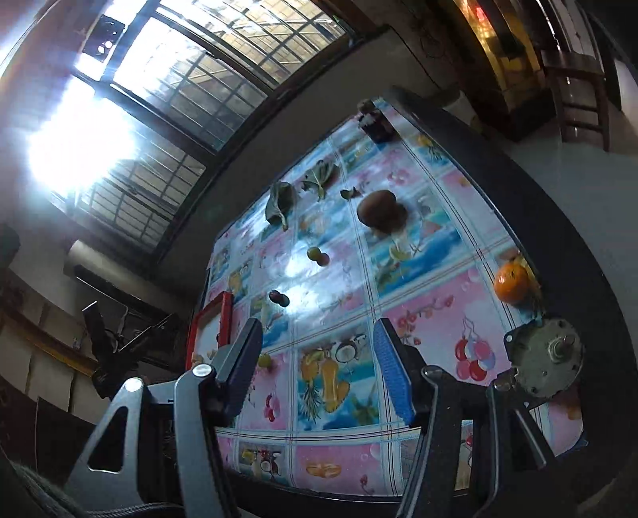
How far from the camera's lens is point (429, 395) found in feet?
0.217

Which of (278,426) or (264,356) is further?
(264,356)

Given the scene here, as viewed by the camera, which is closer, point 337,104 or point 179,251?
point 337,104

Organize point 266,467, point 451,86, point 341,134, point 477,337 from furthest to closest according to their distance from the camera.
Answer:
point 451,86 > point 341,134 > point 266,467 > point 477,337

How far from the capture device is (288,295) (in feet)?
1.406

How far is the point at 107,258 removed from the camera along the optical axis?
1.603 metres

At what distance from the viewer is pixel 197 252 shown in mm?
1847

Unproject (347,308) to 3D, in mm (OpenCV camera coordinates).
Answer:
(42, 61, 323)

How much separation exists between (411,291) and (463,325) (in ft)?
0.251

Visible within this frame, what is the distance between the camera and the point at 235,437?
0.334 m

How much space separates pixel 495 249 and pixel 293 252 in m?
0.364

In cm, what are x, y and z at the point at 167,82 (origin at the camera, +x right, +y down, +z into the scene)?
(-97.7, -118.5, 105.8)

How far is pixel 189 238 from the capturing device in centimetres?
174.2

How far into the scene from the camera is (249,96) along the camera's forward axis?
1.255m

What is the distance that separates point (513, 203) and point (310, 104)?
4.122 feet

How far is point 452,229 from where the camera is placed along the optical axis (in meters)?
0.259

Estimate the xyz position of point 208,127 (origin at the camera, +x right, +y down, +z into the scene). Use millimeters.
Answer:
(-734, -920, 1372)

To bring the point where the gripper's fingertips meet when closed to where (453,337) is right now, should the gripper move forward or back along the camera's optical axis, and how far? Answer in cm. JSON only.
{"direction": "forward", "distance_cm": 7.4}

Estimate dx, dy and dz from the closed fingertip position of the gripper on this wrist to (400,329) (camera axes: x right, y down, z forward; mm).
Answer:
(92, 37, 123)

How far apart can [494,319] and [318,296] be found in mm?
255

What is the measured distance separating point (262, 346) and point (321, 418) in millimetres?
190

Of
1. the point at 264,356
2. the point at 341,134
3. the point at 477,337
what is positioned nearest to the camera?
the point at 477,337

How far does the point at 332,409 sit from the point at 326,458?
0.212 ft

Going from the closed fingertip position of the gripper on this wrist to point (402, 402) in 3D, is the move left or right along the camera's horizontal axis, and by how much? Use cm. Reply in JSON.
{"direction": "right", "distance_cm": 2.8}

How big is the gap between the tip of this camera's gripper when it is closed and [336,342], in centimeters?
19.2

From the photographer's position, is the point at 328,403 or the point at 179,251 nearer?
the point at 328,403

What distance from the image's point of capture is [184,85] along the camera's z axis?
1.112m
